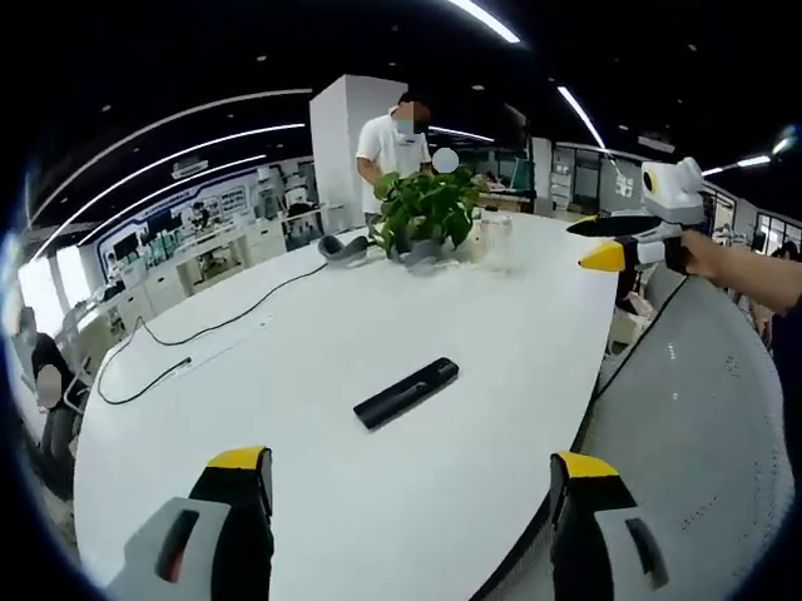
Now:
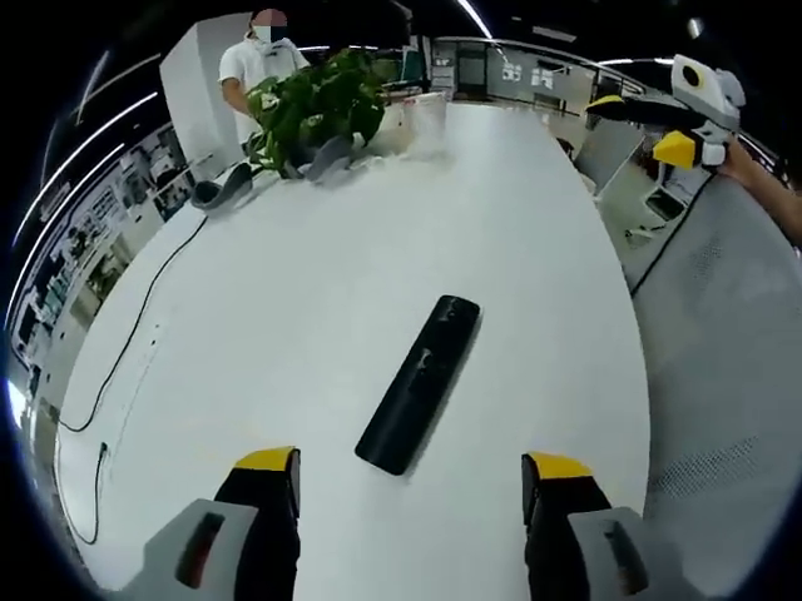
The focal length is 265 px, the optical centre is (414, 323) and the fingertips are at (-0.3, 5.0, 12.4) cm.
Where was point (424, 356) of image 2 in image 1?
[418, 384]
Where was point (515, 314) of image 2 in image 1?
[484, 380]
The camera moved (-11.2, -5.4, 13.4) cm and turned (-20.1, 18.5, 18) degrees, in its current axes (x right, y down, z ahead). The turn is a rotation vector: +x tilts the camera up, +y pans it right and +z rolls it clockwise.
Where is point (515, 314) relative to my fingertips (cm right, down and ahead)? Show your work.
Match in image 1: (484, 380)
Lens distortion: small
Corrected for the turn = (484, 380) rotated by (20.1, -18.5, -18) degrees = (396, 276)
Shift in x = 396 - 515 = -119 px
Pixels from centre = 396 - 414 = -18 px
Depth = (focal length * move right - pixels from centre * move ahead) / shift = (265 * (-11.2) - (-18) * 13.4) / (-119) = (-2968 - (-241.2)) / (-119) = -2726.8 / (-119) = 22.9 cm
Right of the camera: about 9.2 cm
Down from the camera: about -0.8 cm
From the fingertips = (right, down, depth) - fingertips = (9.2, -0.8, 22.9) - (-0.3, 5.0, 12.4) = (9.5, -5.8, 10.5) cm
Between the fingers? no
